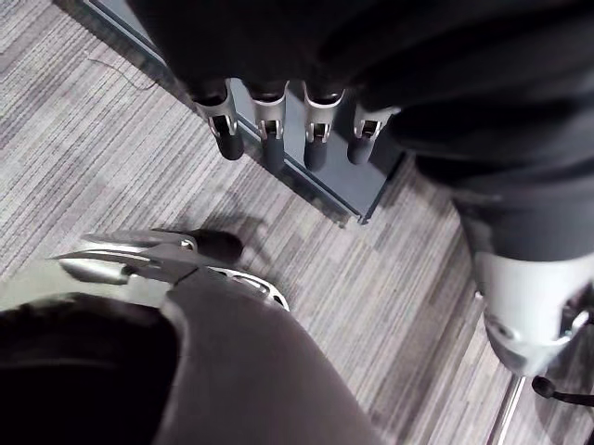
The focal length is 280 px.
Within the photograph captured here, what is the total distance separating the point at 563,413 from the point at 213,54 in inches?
59.76

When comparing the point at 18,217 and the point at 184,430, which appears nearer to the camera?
the point at 184,430

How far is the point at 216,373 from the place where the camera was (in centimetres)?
11.6

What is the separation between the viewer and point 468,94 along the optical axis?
0.186ft

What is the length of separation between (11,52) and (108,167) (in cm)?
24.3

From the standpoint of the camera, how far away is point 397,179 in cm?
76.4

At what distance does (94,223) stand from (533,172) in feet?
2.059

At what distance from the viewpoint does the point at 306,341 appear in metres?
0.182

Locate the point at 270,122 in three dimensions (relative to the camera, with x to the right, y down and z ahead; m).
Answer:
(-0.018, -0.053, 0.141)

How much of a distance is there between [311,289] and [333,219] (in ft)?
0.579

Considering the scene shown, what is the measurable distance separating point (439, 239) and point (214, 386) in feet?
2.673

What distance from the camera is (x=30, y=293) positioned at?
0.155 metres

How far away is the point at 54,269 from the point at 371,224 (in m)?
0.636

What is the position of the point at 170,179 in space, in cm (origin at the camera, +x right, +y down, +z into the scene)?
(-26.9, -10.1, 56.2)

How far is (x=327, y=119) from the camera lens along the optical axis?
0.448ft

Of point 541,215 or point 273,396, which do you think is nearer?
point 541,215

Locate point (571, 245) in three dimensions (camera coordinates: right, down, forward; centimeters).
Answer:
(7.2, 0.4, 7.7)

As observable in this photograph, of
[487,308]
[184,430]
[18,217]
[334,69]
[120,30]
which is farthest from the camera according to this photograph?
[18,217]

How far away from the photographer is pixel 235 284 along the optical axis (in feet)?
0.672

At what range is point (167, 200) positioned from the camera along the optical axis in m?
0.560

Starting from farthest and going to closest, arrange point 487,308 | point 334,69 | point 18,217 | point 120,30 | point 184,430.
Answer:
point 18,217 → point 120,30 → point 487,308 → point 184,430 → point 334,69

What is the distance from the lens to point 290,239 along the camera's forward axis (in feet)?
2.131

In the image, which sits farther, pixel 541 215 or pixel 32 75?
pixel 32 75
